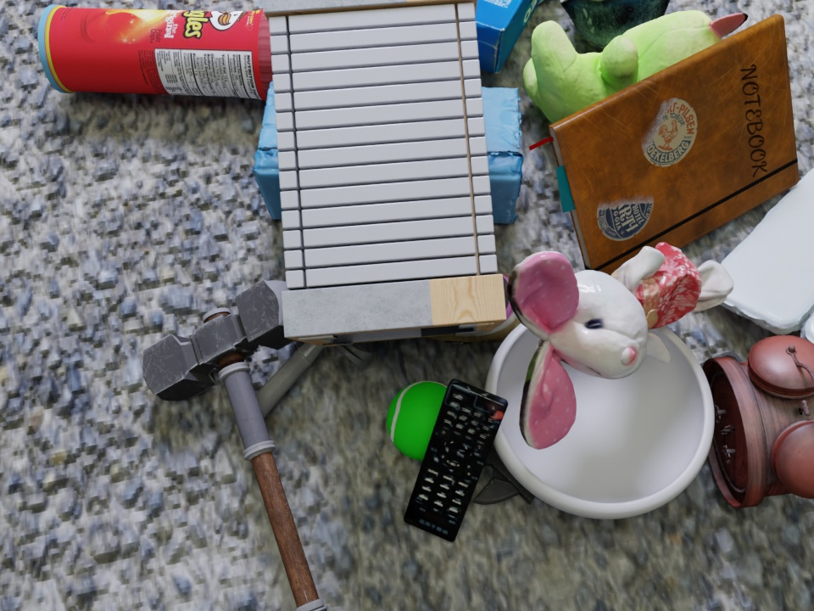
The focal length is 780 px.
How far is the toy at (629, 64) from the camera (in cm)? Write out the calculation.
Edges: (544, 115), (746, 14)
True span across the view ~ 20.8 cm
Span in the image = sqrt((746 - 544)**2 + (115 - 14)**2) = 226 px
Distance from the camera = focal length * true span / span in the image = 780 * 20.8 / 226 = 71.8 cm
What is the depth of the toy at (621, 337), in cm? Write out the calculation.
Edges: (523, 437), (723, 267)
True span across the view ~ 19.2 cm
Span in the image = sqrt((723 - 523)**2 + (437 - 267)**2) = 262 px
Distance from the camera = focal length * true span / span in the image = 780 * 19.2 / 262 = 57.2 cm
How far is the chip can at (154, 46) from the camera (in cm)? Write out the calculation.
Edges: (38, 51), (270, 54)
True span across the view ~ 22.2 cm
Span in the image = sqrt((270 - 38)**2 + (54 - 51)**2) = 232 px
Distance from the camera = focal length * true span / span in the image = 780 * 22.2 / 232 = 74.6 cm
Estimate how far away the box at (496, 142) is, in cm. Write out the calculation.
Edges: (254, 156), (522, 159)
True span across the view ~ 24.5 cm
Span in the image = sqrt((522 - 254)**2 + (159 - 156)**2) = 268 px
Distance from the camera = focal length * true span / span in the image = 780 * 24.5 / 268 = 71.3 cm
